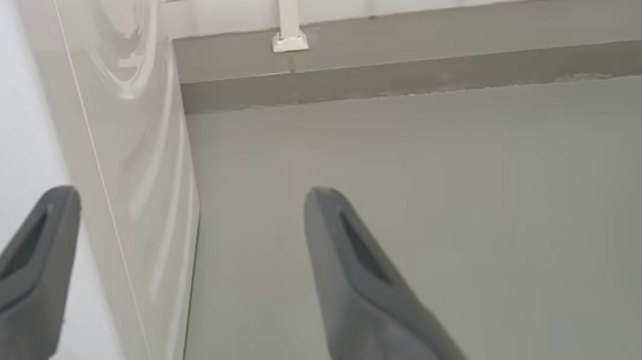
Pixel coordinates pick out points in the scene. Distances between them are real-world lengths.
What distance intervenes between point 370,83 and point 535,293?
0.47m

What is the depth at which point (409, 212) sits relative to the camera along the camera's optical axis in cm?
81.9

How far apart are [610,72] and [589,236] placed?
0.43 meters

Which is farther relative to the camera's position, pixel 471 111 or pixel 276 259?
pixel 471 111

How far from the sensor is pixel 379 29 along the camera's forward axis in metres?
1.15

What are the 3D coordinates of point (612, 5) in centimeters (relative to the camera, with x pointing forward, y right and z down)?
(116.7, 53.0, -32.8)

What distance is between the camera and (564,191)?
0.84 m

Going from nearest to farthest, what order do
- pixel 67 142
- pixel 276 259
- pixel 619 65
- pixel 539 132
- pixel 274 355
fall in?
pixel 67 142, pixel 274 355, pixel 276 259, pixel 539 132, pixel 619 65

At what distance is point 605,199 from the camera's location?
829 millimetres

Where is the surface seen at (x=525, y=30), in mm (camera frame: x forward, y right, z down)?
(1096, 356, -268)

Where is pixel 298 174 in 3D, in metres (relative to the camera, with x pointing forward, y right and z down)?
(0.890, -0.033, -0.009)

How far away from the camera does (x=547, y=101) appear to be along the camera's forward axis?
3.360 ft

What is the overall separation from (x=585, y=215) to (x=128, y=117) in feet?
1.98

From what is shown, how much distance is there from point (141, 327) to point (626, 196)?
0.65 metres

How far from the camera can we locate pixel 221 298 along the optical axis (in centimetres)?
70.3

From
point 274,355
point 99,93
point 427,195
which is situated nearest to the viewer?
point 99,93

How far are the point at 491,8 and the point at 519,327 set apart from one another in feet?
2.38

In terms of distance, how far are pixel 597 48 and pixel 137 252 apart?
0.89m

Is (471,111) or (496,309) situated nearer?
(496,309)

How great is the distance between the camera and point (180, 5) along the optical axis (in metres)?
1.08

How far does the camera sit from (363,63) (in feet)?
3.41

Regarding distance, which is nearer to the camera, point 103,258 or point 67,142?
point 67,142

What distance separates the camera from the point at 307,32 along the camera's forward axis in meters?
1.15
